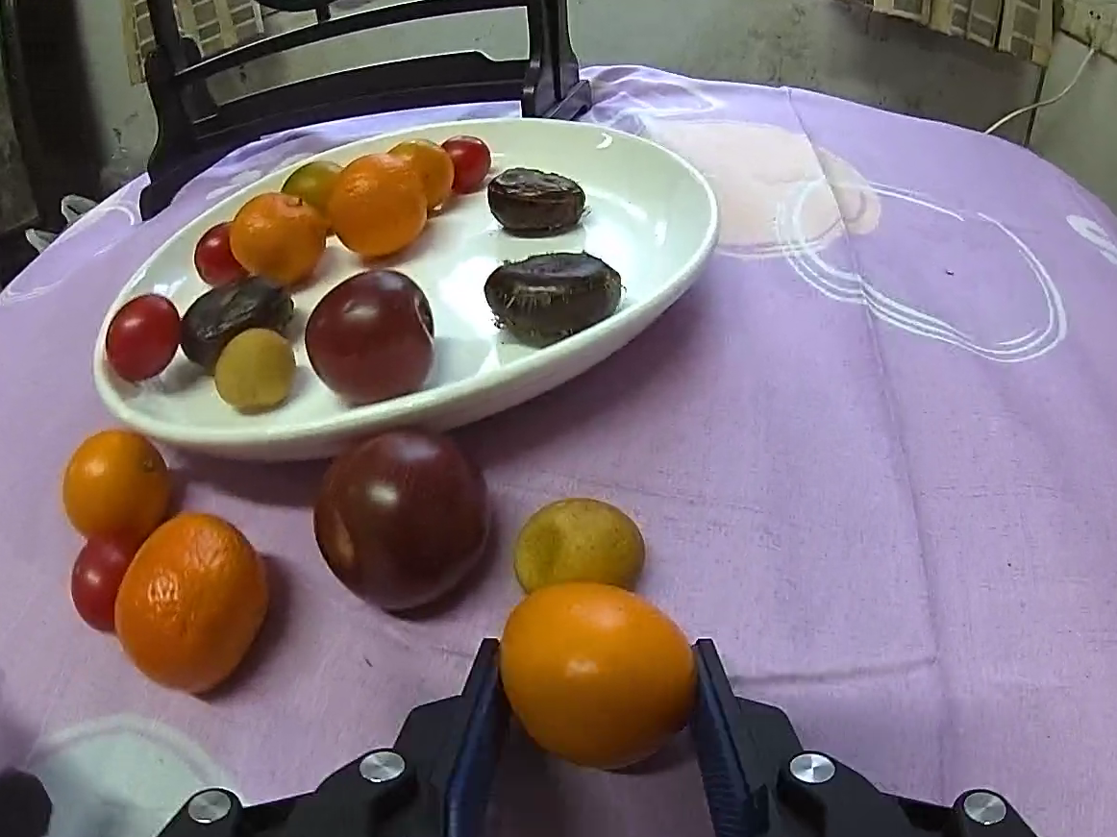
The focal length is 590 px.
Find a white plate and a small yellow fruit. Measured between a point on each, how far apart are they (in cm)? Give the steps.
White plate: pixel (652, 213), depth ≈ 22.8 cm
Small yellow fruit: pixel (577, 539), depth ≈ 12.5 cm
Offset across the image ≈ 13.4 cm
Depth offset = 22.8 - 12.5 = 10.3 cm
Distance = √(offset across the image² + depth offset²) = √(13.4² + 10.3²) = 16.9 cm
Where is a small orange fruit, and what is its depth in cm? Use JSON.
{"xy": [192, 600], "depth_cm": 10.5}
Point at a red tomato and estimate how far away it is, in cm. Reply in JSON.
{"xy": [144, 331], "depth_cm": 15.1}
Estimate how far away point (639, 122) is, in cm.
32.6
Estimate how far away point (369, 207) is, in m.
0.202
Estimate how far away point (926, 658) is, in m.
0.124
